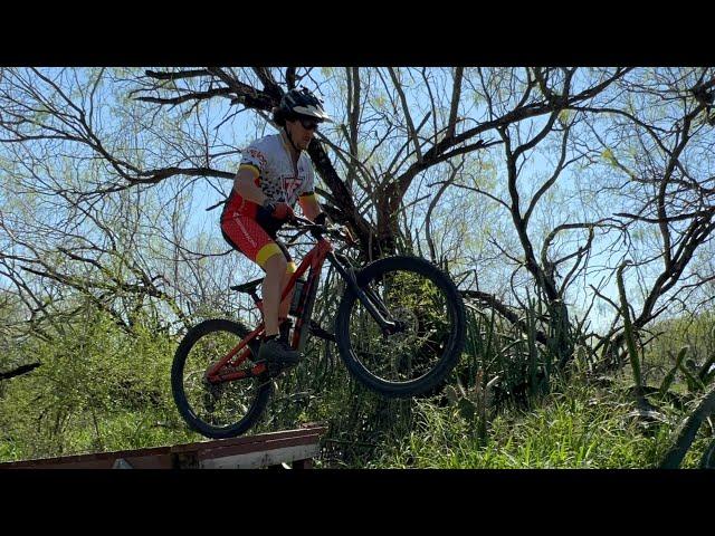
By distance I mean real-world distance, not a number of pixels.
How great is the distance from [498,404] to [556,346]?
0.86m

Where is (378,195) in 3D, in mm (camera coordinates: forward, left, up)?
(9148, -233, 813)

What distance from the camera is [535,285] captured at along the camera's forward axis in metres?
8.98

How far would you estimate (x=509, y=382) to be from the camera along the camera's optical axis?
26.5 ft

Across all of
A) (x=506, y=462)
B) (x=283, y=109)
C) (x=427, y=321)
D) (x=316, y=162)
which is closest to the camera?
(x=283, y=109)

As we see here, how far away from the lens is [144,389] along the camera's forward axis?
844 cm

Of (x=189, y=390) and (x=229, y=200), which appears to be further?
(x=189, y=390)

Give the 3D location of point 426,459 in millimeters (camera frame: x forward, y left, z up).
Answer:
(7301, -619, -1726)

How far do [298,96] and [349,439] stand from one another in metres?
4.46

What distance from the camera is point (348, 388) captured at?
26.8 feet

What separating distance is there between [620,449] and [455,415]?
1441mm

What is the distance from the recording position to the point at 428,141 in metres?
9.72

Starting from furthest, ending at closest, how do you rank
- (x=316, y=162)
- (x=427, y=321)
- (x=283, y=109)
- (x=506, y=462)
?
(x=316, y=162), (x=427, y=321), (x=506, y=462), (x=283, y=109)

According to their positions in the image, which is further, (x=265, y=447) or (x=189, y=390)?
(x=189, y=390)

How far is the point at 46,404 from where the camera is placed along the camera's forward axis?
8703 mm

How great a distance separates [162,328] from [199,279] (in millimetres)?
2468

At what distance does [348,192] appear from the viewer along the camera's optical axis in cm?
976

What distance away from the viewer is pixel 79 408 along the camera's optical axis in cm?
847

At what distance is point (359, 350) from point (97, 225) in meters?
5.00

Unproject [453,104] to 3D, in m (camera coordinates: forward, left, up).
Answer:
(10.34, -1.22, 2.09)

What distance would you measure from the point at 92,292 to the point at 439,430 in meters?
4.01

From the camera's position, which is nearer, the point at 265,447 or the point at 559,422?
the point at 265,447

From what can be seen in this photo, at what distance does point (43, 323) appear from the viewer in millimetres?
10164
